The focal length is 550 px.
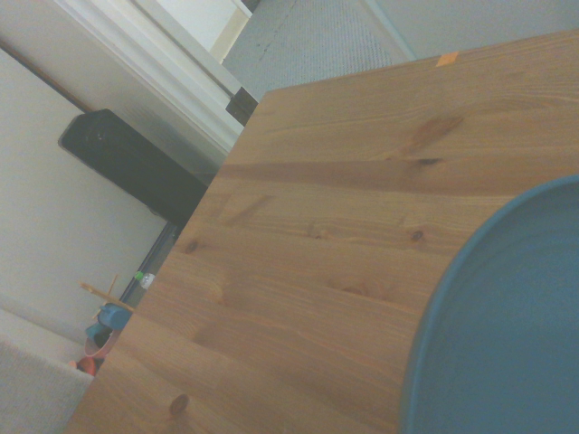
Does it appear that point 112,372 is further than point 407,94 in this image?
Yes

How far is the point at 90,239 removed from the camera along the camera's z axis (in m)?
2.479

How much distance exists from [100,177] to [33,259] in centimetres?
45.6

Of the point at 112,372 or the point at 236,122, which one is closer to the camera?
the point at 112,372

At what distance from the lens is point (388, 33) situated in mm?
1045

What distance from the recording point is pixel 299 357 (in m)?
0.468

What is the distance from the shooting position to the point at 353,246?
1.640ft

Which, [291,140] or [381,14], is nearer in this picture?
[291,140]

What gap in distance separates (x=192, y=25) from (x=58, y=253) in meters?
1.799

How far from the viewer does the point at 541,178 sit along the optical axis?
1.329ft

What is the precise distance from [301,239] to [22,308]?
2084mm

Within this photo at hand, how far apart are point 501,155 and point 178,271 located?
41.5 cm

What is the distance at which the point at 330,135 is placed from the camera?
63.3cm

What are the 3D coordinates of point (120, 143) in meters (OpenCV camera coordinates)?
(-0.629, -0.305, 2.084)

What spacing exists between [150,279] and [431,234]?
185.3 cm

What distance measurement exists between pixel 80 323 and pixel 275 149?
2042 millimetres

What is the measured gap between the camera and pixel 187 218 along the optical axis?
233.4 cm

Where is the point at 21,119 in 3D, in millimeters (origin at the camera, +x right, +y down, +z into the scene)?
(-1091, -428, 2272)

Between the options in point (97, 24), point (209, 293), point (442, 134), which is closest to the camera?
point (442, 134)

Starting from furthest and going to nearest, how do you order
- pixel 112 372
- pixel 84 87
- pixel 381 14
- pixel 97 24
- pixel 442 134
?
pixel 84 87 > pixel 97 24 > pixel 381 14 > pixel 112 372 > pixel 442 134

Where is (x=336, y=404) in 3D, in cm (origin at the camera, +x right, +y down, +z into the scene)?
(3.8, 13.7, 41.4)

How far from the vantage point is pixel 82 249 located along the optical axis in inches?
96.66

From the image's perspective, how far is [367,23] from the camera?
3.474 ft
